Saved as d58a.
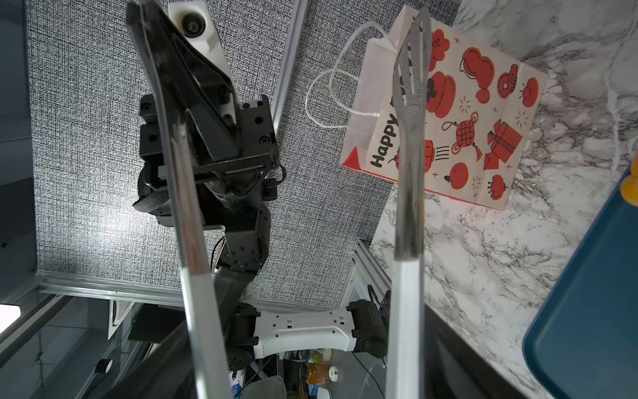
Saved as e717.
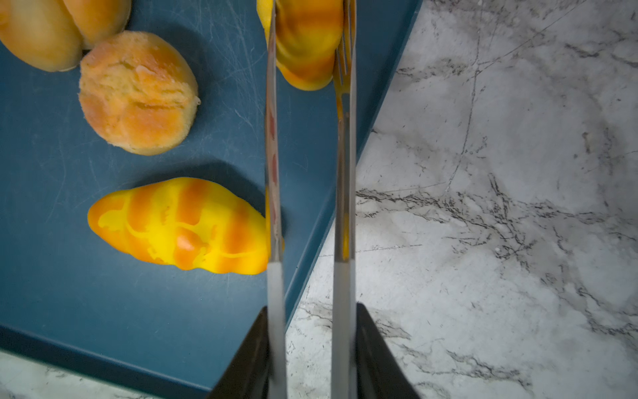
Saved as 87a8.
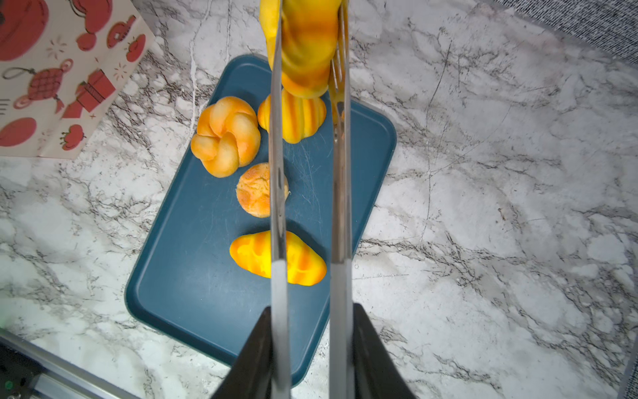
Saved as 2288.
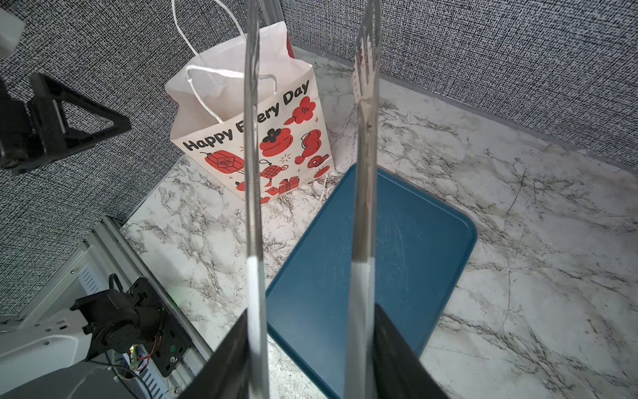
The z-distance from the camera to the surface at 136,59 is 47.5 centimetres.
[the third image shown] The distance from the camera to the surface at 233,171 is 30.2 centimetres.
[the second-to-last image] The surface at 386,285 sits 32.0 centimetres from the camera.
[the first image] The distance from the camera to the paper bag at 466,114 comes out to 32.3 centimetres.
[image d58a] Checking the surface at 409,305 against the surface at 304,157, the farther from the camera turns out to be the surface at 304,157.
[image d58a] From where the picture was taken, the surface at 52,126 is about 54.5 centimetres away.
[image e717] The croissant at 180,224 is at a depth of 13.7 centimetres.
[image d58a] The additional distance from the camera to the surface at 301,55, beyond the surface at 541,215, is 27.9 centimetres.
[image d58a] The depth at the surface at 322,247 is 77.6 centimetres.
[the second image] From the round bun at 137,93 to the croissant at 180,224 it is 7.3 centimetres.
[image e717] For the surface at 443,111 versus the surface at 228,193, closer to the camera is the surface at 228,193.
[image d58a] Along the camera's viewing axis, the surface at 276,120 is 60.7 centimetres out.
